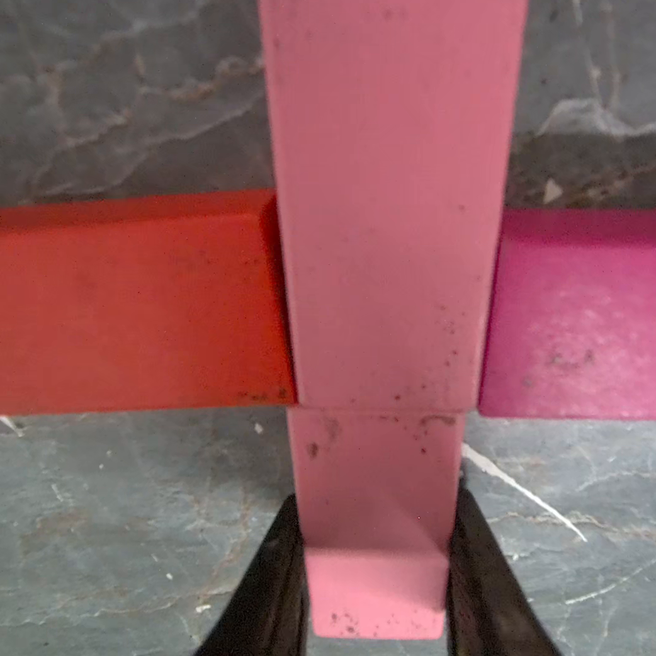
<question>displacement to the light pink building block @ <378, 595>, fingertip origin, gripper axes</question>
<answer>0.0 centimetres to the left, 0.2 centimetres down and 1.4 centimetres back to get there.</answer>
